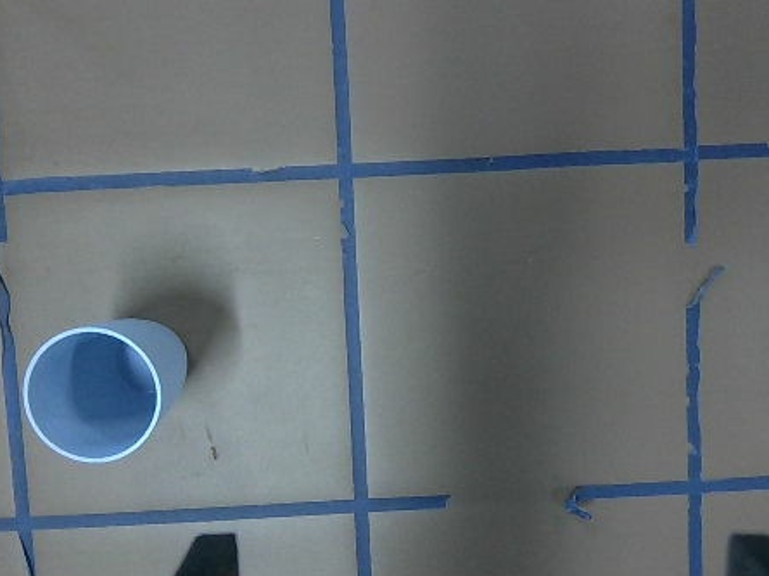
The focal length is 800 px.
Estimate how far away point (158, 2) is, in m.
0.543
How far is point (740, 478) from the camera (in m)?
0.580
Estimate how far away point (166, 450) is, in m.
0.570
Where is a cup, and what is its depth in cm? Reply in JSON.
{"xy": [101, 384], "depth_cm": 54.4}
